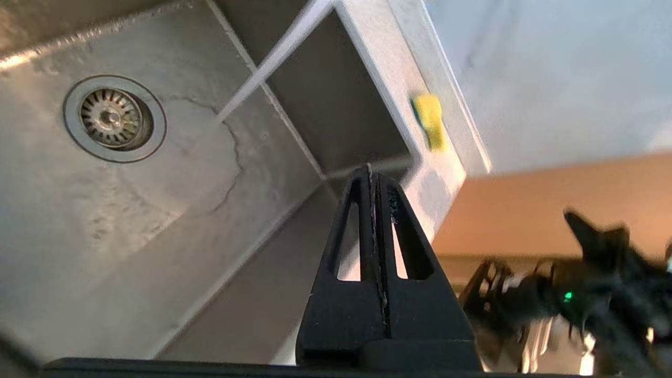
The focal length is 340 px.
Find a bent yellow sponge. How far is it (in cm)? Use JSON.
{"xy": [430, 120], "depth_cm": 54.8}
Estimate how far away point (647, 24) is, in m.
0.41
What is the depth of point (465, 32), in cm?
51.3
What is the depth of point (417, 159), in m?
0.55
